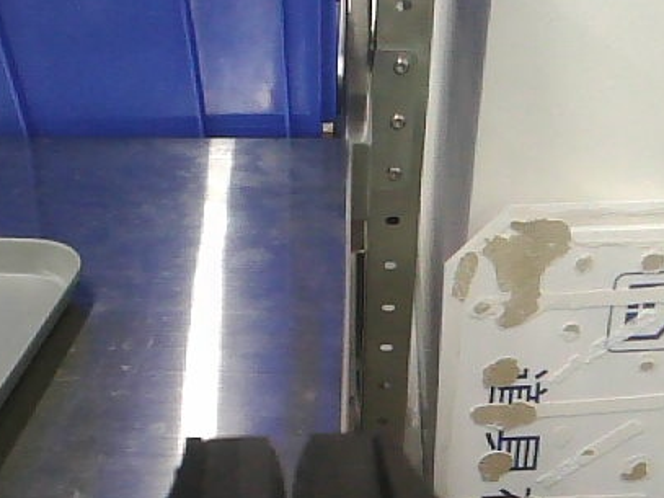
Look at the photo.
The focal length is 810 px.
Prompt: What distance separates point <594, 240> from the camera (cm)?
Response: 83.8 cm from the camera.

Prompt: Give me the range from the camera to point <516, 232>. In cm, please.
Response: 82.9 cm.

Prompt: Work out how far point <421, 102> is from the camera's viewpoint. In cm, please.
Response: Roughly 71.1 cm.

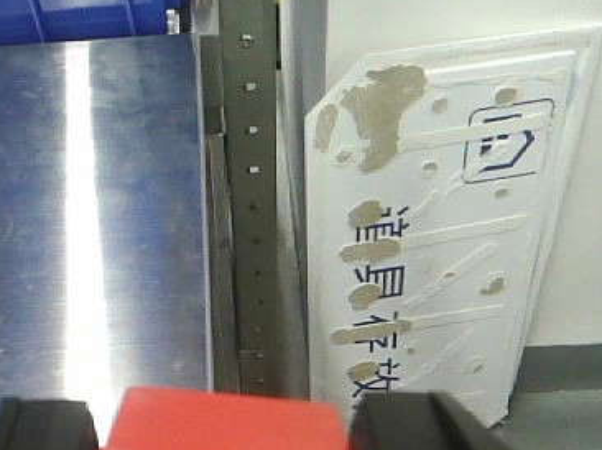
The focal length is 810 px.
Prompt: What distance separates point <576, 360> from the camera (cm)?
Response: 121.6 cm from the camera.

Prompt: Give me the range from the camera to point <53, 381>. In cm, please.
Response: 33.8 cm.

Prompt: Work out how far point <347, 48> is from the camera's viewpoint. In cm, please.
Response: Roughly 84.4 cm.

